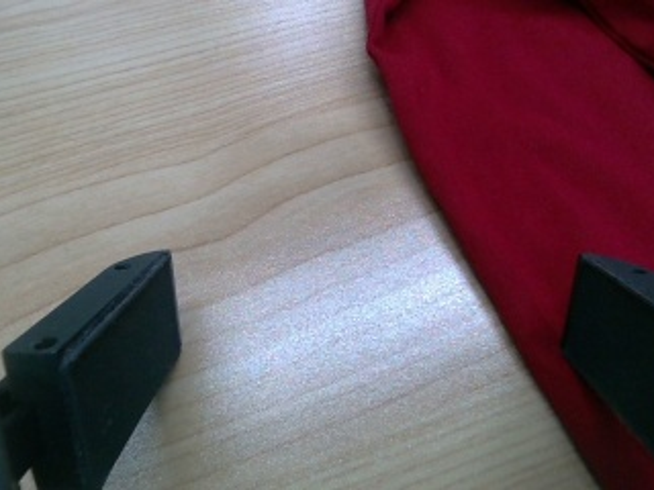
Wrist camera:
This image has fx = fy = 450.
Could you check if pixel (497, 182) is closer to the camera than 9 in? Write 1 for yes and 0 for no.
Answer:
1
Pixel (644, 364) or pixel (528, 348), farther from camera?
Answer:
pixel (528, 348)
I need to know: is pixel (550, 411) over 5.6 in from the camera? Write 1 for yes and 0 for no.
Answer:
0
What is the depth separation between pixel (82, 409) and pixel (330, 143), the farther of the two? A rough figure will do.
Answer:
3 in
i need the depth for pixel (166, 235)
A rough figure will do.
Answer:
4 in
